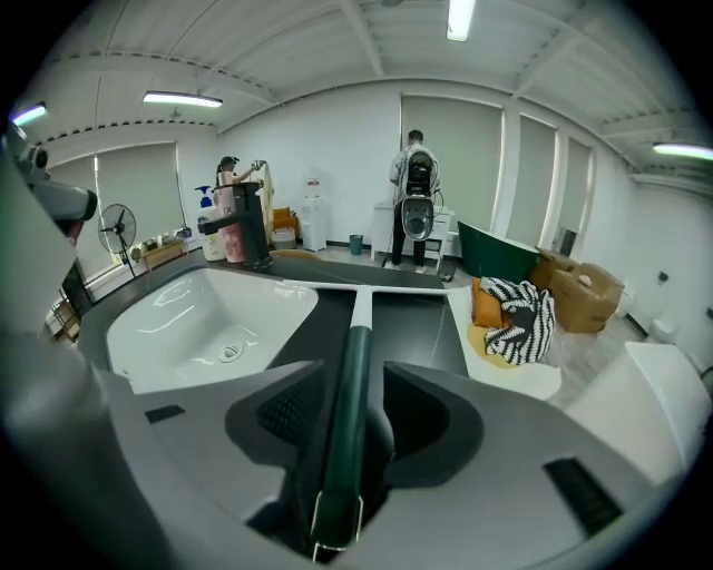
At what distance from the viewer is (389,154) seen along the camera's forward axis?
211.6 cm

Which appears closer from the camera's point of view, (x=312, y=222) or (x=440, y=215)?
(x=440, y=215)

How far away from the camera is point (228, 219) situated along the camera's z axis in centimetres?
25.3

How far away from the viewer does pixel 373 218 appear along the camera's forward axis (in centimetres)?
213.1

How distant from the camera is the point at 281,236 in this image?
2299mm

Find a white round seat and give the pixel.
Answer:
(507, 373)

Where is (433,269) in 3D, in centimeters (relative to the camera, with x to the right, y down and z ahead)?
(99.5, -15.2, 205.7)

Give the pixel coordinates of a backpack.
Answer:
(414, 206)

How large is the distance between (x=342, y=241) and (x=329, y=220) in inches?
16.80

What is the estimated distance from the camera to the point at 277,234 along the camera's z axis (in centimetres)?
226.8

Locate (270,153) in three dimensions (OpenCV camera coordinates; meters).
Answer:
(-1.671, -2.477, 2.544)

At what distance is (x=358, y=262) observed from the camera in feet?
7.709

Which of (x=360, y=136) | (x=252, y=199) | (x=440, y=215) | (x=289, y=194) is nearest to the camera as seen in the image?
(x=252, y=199)

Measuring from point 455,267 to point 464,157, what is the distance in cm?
163.3

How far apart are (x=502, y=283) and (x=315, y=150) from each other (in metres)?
3.112

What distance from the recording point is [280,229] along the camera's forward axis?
238.7cm

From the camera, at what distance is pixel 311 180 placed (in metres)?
2.269

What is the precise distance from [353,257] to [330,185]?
131.3 cm

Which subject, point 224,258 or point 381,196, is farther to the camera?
point 381,196
